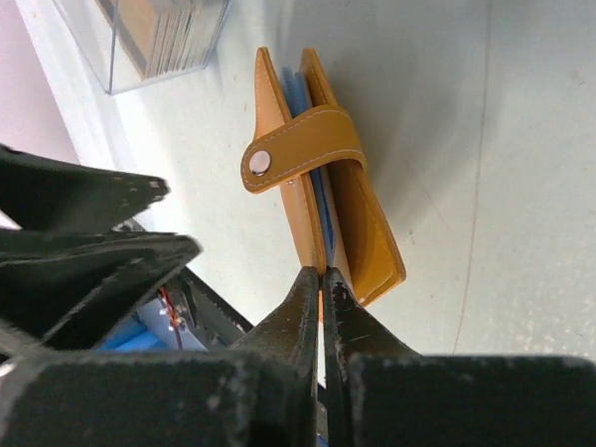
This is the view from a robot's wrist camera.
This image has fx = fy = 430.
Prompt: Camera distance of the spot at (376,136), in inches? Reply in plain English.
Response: Looking through the camera, the spot at (376,136) is about 7.2 in away.

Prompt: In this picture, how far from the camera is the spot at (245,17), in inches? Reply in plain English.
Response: In camera coordinates, the spot at (245,17) has a depth of 8.7 in.

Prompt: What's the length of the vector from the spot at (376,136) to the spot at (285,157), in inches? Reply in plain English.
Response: Between the spot at (376,136) and the spot at (285,157), the distance is 2.1 in.

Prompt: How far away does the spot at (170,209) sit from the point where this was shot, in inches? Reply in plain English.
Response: The spot at (170,209) lies at roughly 17.8 in from the camera.

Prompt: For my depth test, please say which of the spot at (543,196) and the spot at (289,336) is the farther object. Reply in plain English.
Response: Of the pair the spot at (543,196) and the spot at (289,336), the one farther out is the spot at (543,196).

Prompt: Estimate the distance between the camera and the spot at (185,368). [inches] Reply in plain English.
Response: In this image, the depth of the spot at (185,368) is roughly 1.4 in.

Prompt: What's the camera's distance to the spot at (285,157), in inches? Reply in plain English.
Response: The range from the camera to the spot at (285,157) is 5.9 in.

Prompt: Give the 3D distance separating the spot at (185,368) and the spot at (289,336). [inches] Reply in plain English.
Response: The direct distance between the spot at (185,368) and the spot at (289,336) works out to 2.1 in.

